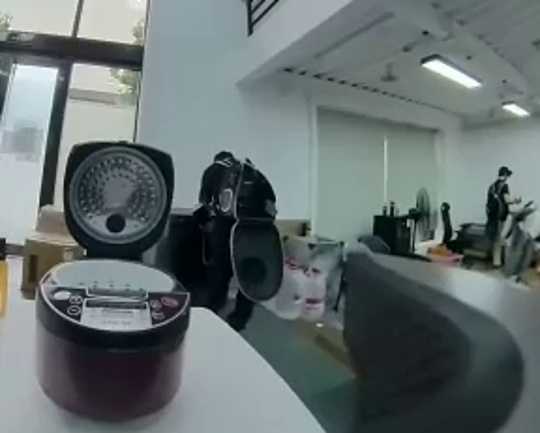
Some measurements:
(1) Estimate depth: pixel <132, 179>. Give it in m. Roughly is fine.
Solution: 0.6
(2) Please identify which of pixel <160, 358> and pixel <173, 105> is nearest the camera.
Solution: pixel <160, 358>
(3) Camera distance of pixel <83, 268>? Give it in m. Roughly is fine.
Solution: 0.5
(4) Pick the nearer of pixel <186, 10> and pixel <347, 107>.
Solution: pixel <186, 10>
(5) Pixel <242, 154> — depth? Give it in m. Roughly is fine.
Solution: 3.4
